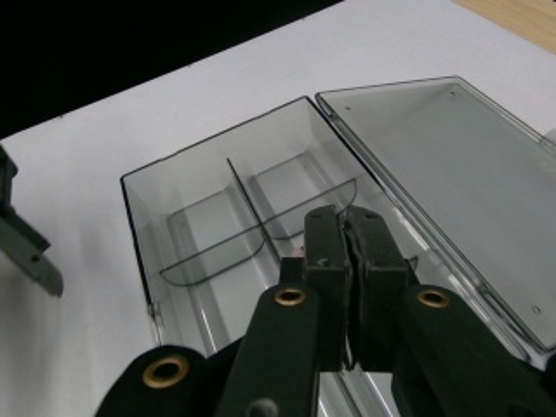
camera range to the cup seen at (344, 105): Not found
open lid (x, y): (490, 200)
depth excess of point (475, 141) over point (513, 223): 4.0 cm
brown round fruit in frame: 0
